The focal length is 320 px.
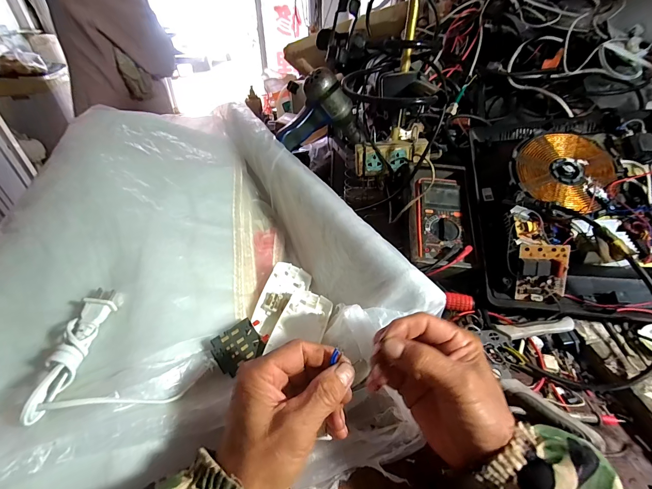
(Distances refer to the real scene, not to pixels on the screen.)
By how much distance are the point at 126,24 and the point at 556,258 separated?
1191mm

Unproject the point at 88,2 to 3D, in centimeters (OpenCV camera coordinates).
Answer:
(-61.7, -62.7, 83.1)

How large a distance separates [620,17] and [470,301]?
110.0 centimetres

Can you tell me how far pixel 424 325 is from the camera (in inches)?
10.47

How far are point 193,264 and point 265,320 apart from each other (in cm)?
10.6

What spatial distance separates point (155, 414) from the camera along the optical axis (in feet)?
0.84

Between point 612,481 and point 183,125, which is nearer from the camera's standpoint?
point 612,481

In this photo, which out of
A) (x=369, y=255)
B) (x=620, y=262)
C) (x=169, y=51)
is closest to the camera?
(x=369, y=255)

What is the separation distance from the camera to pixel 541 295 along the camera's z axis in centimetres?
42.9

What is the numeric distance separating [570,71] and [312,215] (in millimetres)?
723

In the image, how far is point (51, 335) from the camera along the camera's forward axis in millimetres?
291

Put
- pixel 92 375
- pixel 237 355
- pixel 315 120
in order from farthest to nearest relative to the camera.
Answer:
pixel 315 120, pixel 237 355, pixel 92 375

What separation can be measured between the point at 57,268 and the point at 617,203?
71.4 centimetres

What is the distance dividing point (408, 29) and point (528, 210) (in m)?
0.33

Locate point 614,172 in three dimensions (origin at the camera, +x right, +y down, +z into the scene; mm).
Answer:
(444, -111, 494)

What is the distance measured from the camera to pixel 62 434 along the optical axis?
0.772 ft

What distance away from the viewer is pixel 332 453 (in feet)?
1.01

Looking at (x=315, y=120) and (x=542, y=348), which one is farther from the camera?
(x=315, y=120)

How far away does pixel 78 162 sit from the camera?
42.6cm

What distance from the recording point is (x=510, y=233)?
44.6cm

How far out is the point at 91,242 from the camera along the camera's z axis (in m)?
0.35

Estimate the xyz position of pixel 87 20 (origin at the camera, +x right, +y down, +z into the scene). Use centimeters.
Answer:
(-63.3, -59.3, 84.8)

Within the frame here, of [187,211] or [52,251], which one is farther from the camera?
[187,211]
